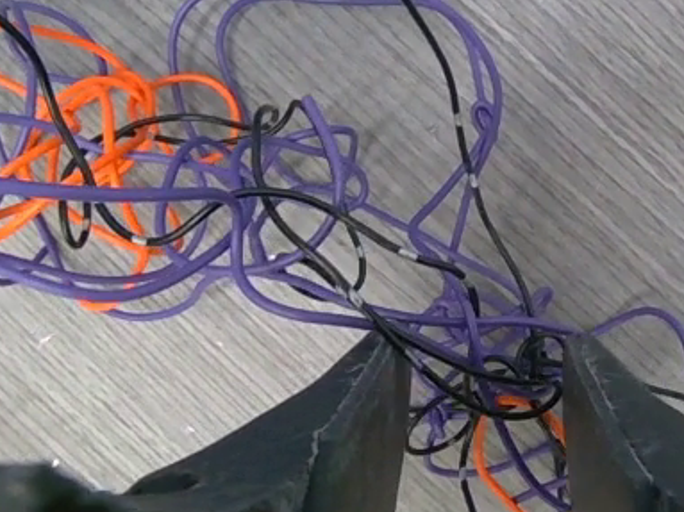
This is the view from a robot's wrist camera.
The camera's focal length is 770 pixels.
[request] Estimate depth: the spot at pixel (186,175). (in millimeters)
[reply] 204 mm
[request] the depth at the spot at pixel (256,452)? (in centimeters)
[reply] 8.8 cm
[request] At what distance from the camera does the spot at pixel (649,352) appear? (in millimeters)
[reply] 182 mm
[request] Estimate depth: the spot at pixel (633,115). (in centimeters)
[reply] 18.1 cm
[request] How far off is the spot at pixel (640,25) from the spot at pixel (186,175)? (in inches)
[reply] 4.7 in
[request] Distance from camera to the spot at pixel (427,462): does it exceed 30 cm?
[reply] Nope
